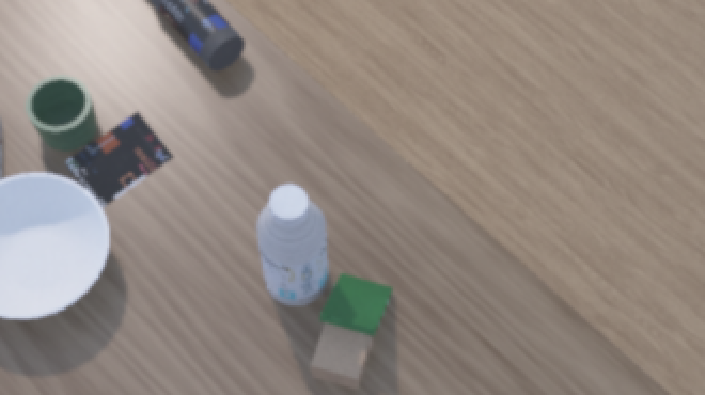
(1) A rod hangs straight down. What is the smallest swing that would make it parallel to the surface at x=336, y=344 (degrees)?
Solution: 90
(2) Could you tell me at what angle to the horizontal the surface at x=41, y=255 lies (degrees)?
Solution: 0
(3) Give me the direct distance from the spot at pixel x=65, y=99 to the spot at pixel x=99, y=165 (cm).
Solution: 8.1
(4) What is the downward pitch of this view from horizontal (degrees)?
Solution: 63
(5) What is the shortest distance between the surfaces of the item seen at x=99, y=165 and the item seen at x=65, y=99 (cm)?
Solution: 1.0
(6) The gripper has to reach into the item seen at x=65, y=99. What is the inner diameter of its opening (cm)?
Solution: 5.0
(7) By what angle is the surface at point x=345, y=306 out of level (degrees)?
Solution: 36
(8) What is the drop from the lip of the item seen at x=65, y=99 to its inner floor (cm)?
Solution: 3.7
